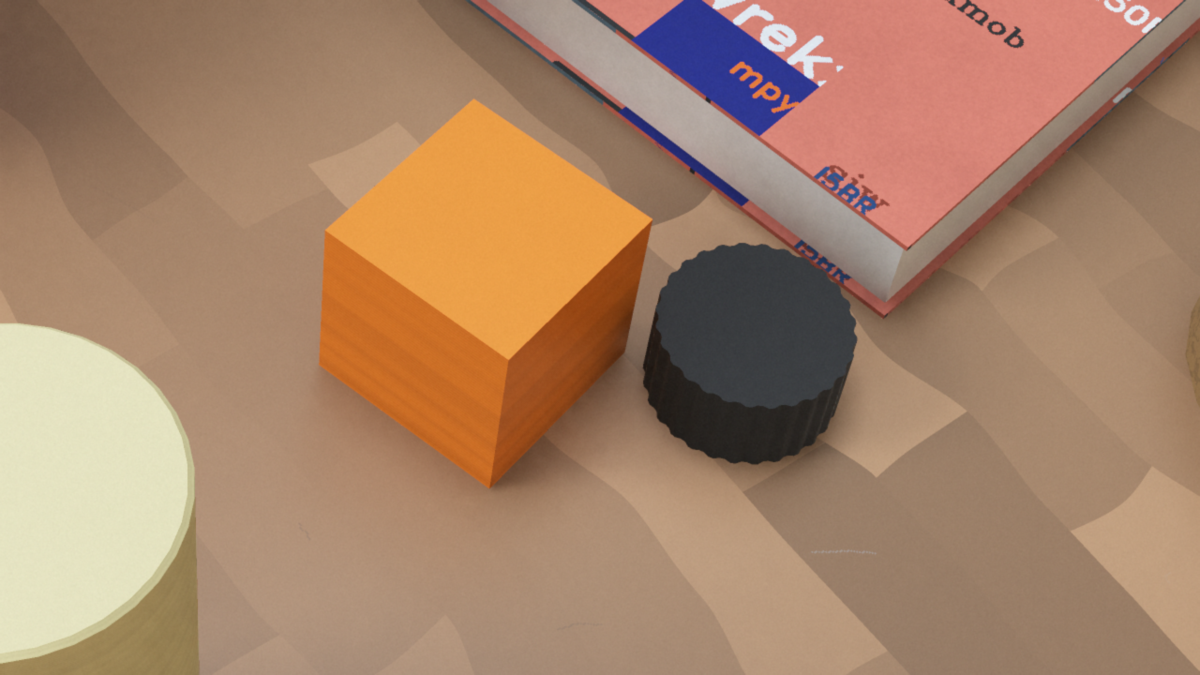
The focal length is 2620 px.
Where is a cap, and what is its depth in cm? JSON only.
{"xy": [748, 352], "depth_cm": 39.2}
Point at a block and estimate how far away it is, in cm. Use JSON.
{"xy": [480, 291], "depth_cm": 37.0}
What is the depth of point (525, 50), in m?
0.442
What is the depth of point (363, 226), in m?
0.374
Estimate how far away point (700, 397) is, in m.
0.388
